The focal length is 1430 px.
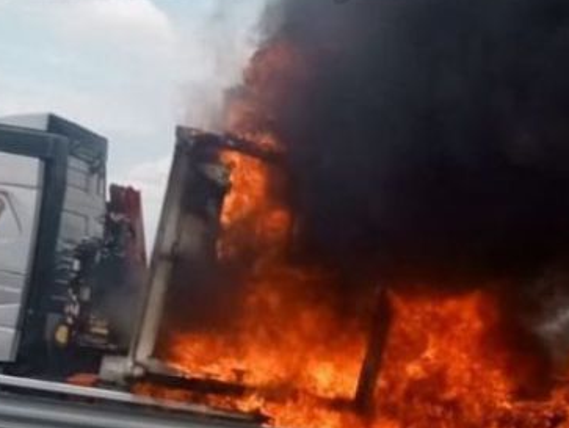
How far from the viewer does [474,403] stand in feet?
39.2

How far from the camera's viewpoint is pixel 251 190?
40.1ft

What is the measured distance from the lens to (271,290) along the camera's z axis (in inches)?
488

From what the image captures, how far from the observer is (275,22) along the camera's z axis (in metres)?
13.0

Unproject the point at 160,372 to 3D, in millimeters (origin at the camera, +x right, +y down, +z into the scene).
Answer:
(-1029, 1317, 11995)

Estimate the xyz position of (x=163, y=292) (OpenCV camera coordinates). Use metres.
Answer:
(-1.01, 0.66, 12.05)

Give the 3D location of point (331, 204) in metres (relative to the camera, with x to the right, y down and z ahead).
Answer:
(0.41, -0.08, 12.45)

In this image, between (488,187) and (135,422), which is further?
(488,187)

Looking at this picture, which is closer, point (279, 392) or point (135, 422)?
point (135, 422)

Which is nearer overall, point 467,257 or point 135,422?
point 135,422

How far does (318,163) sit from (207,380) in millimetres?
2113

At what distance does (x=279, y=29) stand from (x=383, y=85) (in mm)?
1151

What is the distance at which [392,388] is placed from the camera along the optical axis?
1191cm

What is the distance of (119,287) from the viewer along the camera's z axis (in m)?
13.6

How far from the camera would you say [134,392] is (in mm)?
12085

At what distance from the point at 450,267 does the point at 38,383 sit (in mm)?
3697

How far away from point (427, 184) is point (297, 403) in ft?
7.38

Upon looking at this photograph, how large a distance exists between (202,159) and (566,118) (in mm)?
3043

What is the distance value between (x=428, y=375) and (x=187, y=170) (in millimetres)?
2655

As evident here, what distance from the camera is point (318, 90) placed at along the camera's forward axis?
41.9 ft

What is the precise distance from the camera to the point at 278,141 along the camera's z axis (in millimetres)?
12453
